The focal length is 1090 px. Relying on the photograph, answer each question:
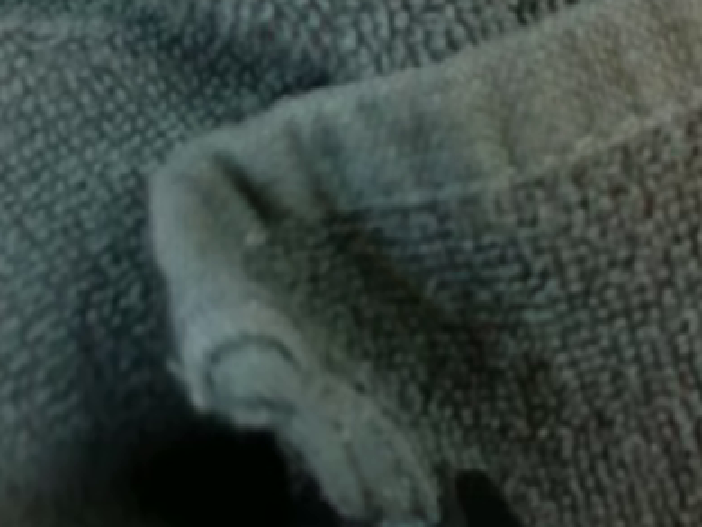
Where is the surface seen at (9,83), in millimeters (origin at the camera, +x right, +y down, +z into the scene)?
(-35, -19, 115)

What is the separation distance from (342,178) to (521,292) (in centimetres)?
2.2

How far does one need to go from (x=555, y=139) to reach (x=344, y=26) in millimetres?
25

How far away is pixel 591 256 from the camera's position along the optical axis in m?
0.117

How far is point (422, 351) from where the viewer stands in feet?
0.391

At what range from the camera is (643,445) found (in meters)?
0.120

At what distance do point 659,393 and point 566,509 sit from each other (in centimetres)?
1.7

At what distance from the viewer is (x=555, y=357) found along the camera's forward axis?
0.118 metres

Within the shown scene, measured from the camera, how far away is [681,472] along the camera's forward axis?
0.398 feet

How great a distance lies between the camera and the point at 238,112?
117 millimetres

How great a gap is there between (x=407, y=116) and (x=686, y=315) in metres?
0.038

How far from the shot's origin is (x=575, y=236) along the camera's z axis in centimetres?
11.7

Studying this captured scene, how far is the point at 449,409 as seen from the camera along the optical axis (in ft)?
0.392

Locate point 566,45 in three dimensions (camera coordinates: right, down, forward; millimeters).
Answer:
(22, -22, 115)

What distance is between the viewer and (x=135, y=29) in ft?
0.386

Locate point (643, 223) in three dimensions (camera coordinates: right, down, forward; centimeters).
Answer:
(3.1, -0.4, 11.8)

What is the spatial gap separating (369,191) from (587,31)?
28 millimetres

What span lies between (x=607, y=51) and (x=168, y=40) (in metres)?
0.046
